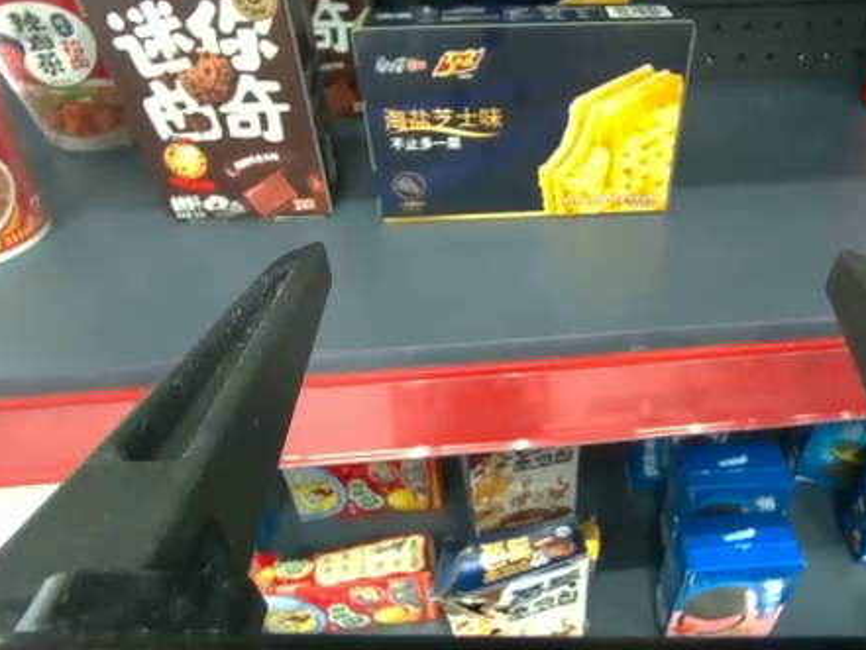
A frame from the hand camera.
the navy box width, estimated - 9.6 cm
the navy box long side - 14.9 cm
